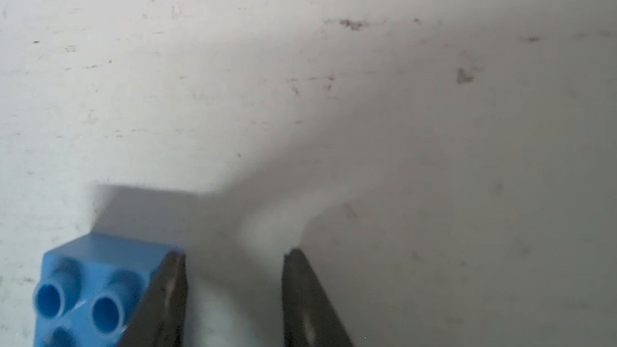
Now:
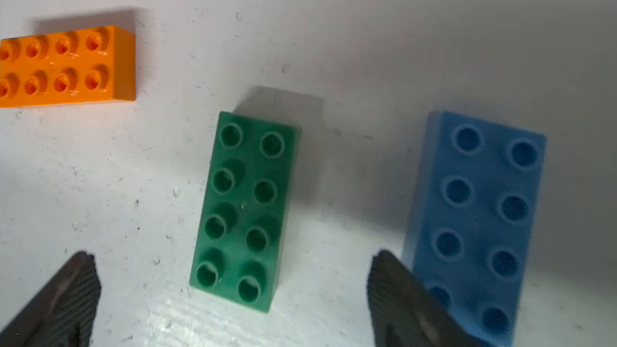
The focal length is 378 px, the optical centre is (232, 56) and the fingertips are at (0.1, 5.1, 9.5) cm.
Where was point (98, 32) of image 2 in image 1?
out of view
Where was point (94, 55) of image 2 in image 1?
out of view
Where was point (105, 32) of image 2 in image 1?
out of view
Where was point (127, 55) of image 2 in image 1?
out of view
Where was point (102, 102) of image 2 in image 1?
out of view
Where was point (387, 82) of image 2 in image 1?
[44, 202]
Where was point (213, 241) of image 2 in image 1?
out of view
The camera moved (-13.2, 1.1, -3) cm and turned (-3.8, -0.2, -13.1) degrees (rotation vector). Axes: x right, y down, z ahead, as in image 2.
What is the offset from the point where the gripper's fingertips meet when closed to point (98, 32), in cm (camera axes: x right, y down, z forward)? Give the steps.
In image 1: out of view, so can't triangulate
Estimated depth: about 16.7 cm
Right of the camera = (x - centre x) * depth / focal length = (98 - 232) * 16.7 / 378 = -5.9 cm
Down from the camera = (y - centre y) * depth / focal length = (32 - 56) * 16.7 / 378 = -1.1 cm
From the fingertips = (right, down, depth) - fingertips = (-5.9, -1.1, 16.7) - (0.1, 5.1, 9.5) = (-6.0, -6.2, 7.2) cm
Is that point where the fingertips would close? no
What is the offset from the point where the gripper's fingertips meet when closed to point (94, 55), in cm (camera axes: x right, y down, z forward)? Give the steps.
In image 1: out of view, so can't triangulate
Estimated depth: about 16.9 cm
Right of the camera = (x - centre x) * depth / focal length = (94 - 232) * 16.9 / 378 = -6.2 cm
Down from the camera = (y - centre y) * depth / focal length = (55 - 56) * 16.9 / 378 = 0.0 cm
From the fingertips = (right, down, depth) - fingertips = (-6.2, 0.0, 16.9) - (0.1, 5.1, 9.5) = (-6.3, -5.1, 7.4) cm
Is that point where the fingertips would close? no
